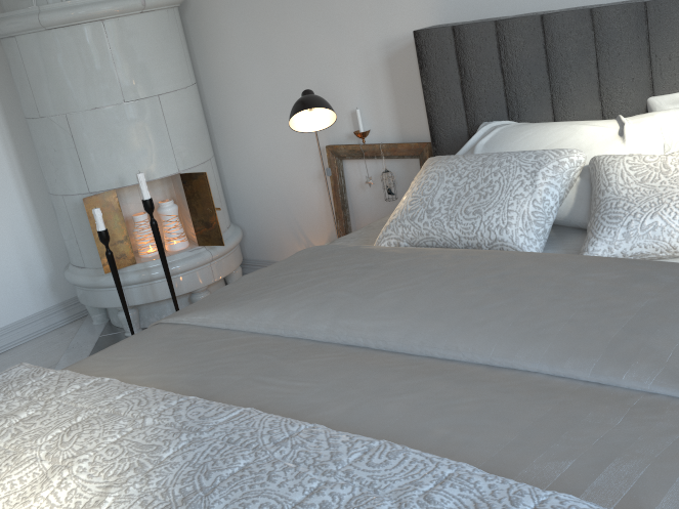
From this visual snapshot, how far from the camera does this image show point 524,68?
9.31ft

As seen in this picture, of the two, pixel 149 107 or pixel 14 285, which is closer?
pixel 149 107

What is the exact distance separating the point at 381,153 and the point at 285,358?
5.92ft

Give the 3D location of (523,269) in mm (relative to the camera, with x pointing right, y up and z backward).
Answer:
(387, -32, -1882)

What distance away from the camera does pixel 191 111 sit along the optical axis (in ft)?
12.5

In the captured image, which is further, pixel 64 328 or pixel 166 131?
pixel 64 328

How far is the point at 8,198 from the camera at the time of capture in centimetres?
408

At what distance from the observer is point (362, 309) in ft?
6.22

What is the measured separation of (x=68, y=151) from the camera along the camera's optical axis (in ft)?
12.0

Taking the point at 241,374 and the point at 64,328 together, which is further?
the point at 64,328

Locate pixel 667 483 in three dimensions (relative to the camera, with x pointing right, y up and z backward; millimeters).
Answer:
(442, -309, -1184)

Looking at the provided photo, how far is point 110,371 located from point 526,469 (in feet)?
3.47

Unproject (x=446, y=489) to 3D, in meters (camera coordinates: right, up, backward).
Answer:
(0.14, -0.31, -1.17)

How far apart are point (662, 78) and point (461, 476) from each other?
68.7 inches

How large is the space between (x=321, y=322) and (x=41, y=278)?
8.62ft

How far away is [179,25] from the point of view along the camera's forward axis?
383 cm

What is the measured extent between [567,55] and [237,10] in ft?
5.38

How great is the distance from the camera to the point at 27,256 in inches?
164

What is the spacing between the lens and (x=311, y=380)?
1.70 m

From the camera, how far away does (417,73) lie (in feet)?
10.9

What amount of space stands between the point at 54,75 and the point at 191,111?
54 cm

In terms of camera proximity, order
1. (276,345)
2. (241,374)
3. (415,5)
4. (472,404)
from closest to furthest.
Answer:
1. (472,404)
2. (241,374)
3. (276,345)
4. (415,5)

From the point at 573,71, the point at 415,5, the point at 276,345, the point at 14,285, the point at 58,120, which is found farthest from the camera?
the point at 14,285
